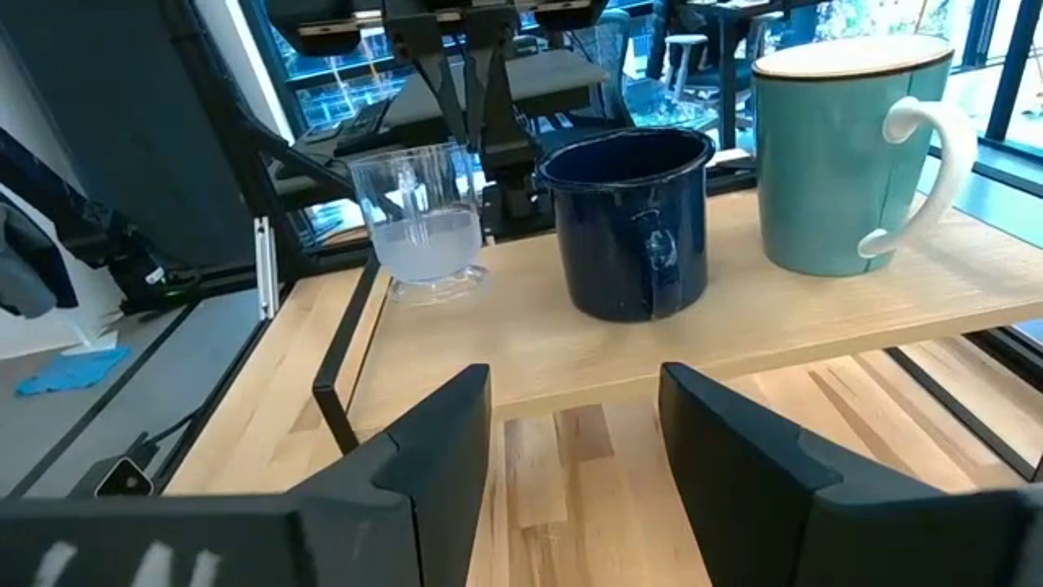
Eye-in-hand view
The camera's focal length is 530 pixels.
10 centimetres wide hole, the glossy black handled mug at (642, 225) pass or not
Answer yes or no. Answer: Yes.
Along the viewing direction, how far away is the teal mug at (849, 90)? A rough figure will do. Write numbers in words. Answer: Twenty-five centimetres.
